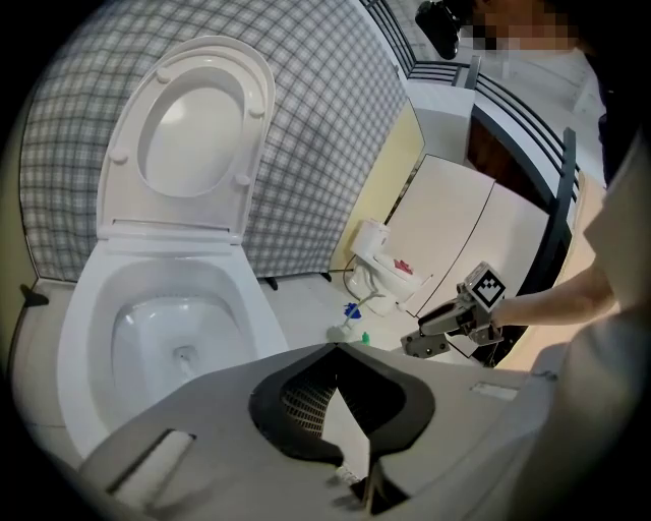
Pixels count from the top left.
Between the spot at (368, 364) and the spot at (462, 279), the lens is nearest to the spot at (368, 364).
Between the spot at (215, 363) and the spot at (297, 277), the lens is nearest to the spot at (215, 363).
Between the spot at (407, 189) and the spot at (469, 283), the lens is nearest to the spot at (469, 283).
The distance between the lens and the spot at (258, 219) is 704 millimeters.
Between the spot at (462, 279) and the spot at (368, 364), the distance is 1777 millimeters.
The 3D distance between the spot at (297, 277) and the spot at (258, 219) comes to 607 millimeters.
